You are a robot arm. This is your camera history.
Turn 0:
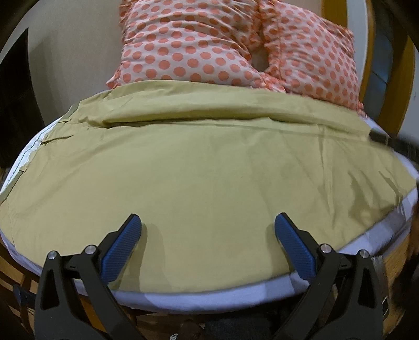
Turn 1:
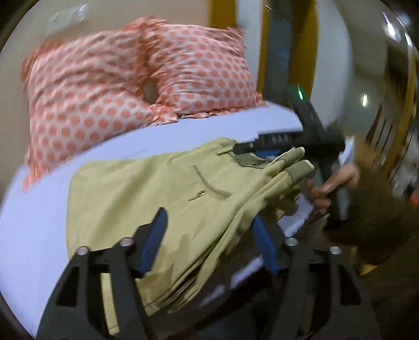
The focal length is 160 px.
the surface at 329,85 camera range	1.573 m
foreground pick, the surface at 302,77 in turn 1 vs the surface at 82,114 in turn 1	the surface at 82,114 in turn 1
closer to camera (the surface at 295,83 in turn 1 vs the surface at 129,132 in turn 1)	the surface at 129,132 in turn 1
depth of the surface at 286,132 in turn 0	0.214 m
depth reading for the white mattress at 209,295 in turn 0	0.081 m
